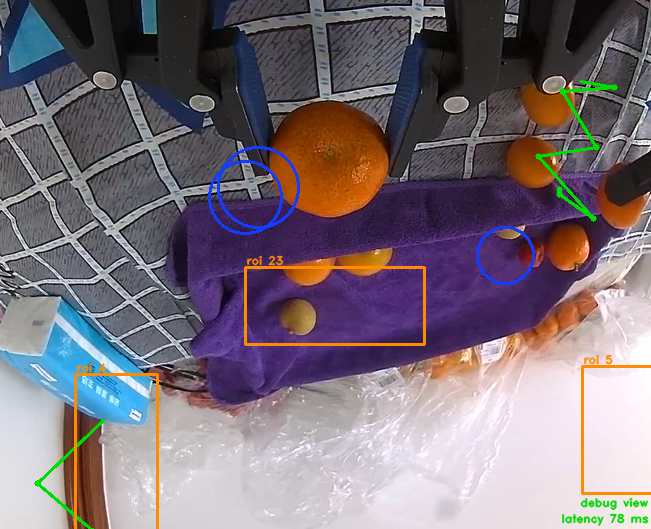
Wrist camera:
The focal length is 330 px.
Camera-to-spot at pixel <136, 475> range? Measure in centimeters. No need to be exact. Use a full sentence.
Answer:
The distance from the camera to the spot at pixel <136, 475> is 32 centimeters.
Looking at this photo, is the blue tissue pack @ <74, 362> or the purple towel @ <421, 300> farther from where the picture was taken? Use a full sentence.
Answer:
Between the blue tissue pack @ <74, 362> and the purple towel @ <421, 300>, the one lying at greater depth is the purple towel.
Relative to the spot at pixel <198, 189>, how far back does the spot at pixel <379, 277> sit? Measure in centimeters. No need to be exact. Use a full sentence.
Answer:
The range offset of the spot at pixel <379, 277> beyond the spot at pixel <198, 189> is 9 centimeters.
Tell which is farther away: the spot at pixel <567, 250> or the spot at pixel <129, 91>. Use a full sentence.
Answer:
Of the spot at pixel <567, 250> and the spot at pixel <129, 91>, the one with the larger depth is the spot at pixel <567, 250>.
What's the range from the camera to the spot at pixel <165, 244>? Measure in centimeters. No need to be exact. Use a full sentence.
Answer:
The distance between the lens and the spot at pixel <165, 244> is 18 centimeters.
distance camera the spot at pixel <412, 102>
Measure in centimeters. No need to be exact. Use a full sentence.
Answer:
From the look of it, the spot at pixel <412, 102> is 8 centimeters from the camera.
